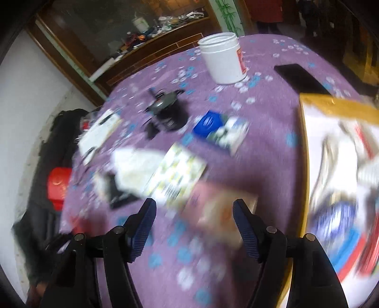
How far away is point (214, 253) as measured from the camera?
5.91 inches

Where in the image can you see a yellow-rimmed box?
[331,104]

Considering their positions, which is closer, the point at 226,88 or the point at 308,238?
the point at 308,238

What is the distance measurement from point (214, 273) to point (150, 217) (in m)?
0.114

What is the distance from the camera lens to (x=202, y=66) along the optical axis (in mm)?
365

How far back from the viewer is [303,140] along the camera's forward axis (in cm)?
16.6

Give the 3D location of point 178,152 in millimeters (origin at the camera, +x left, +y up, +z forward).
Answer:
(19, 14, 185)

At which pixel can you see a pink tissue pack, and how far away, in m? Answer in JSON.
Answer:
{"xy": [222, 210], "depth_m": 0.150}

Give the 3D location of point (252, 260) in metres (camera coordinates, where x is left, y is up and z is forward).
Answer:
(-0.068, -0.110, 0.129)

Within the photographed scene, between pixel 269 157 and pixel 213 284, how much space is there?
18.0cm

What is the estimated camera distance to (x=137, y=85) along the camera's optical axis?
0.491m

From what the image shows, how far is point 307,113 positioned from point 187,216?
23.3 centimetres

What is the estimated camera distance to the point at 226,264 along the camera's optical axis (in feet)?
0.453

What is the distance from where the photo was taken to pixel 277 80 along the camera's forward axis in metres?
0.236

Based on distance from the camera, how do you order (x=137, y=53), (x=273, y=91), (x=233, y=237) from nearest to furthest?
(x=233, y=237) < (x=273, y=91) < (x=137, y=53)

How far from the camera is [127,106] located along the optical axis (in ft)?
1.386

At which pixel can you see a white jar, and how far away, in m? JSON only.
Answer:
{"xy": [225, 59], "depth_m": 0.230}

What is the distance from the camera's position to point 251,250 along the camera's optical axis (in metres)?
0.071

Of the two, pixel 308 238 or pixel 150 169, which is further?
pixel 150 169

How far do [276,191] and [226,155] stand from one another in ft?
0.284

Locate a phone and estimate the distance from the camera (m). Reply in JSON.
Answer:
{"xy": [301, 78], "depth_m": 0.208}
